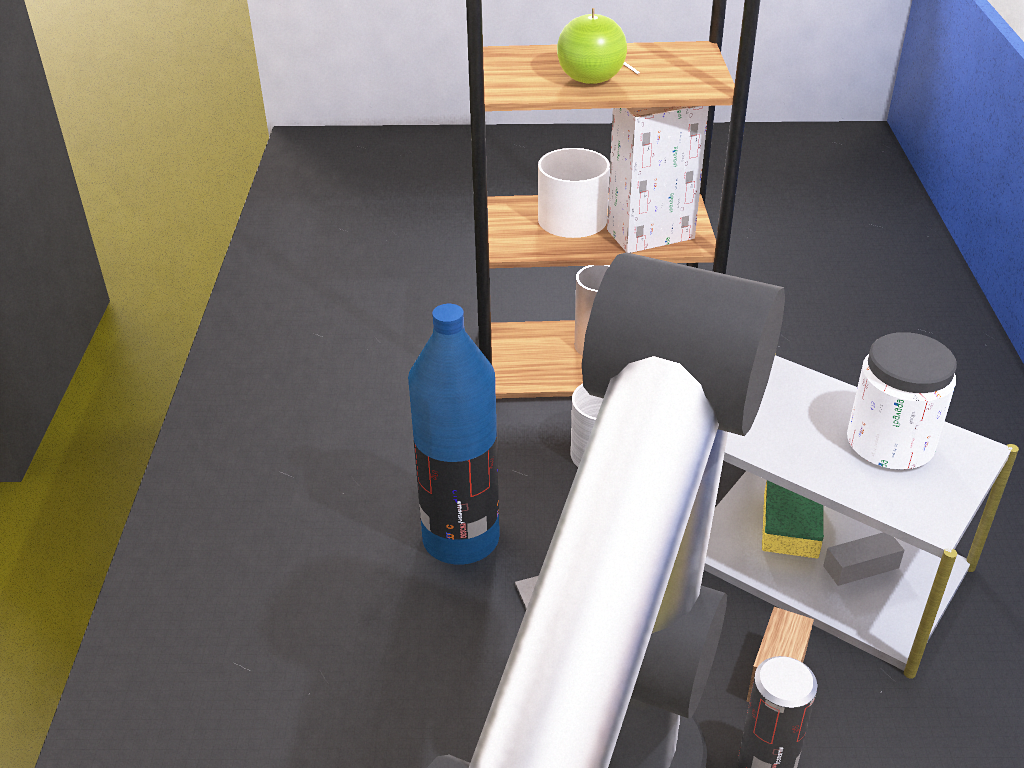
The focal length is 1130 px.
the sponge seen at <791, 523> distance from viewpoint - 1.24 metres
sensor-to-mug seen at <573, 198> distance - 1.36 metres
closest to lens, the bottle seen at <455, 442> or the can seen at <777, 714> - the can
